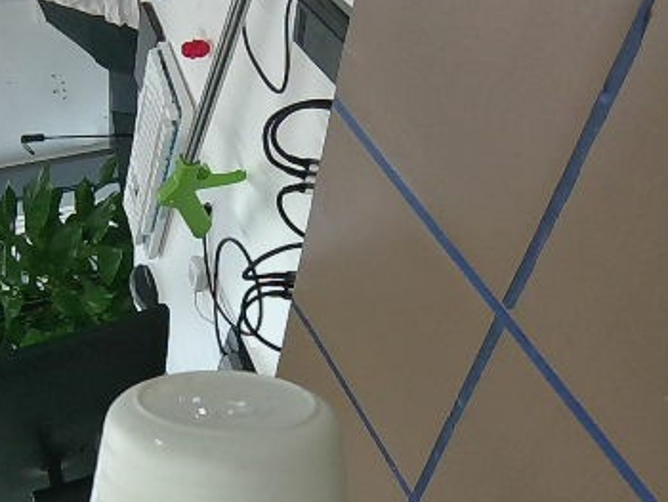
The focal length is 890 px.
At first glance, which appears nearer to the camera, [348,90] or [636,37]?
[636,37]

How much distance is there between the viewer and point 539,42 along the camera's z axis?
19.59 inches

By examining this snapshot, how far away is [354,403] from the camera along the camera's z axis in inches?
31.80

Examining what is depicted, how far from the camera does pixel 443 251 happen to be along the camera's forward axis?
0.623 m

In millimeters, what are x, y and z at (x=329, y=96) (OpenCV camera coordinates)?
(-5, -150, 872)

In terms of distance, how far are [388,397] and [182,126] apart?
2.078 ft

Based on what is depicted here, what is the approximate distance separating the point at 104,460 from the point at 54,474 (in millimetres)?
1102

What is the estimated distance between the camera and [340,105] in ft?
2.316

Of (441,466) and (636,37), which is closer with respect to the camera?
(636,37)

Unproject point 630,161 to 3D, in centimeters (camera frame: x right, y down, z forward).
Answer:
(14.8, -4.5, 45.8)

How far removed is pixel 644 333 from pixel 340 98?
32.0cm

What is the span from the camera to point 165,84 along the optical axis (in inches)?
48.83

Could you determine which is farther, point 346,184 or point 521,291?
point 346,184

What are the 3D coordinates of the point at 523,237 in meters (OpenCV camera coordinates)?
(0.114, -0.008, 0.545)

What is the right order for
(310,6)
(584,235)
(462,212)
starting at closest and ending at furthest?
(584,235), (462,212), (310,6)

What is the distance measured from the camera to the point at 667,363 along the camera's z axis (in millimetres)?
466

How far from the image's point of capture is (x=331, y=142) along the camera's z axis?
730 mm

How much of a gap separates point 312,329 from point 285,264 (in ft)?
0.442

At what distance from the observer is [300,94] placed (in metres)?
0.924

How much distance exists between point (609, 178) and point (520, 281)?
0.105m

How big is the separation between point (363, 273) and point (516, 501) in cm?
22.1

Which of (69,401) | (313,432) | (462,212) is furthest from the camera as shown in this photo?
(69,401)

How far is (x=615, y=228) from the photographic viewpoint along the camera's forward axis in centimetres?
47.7
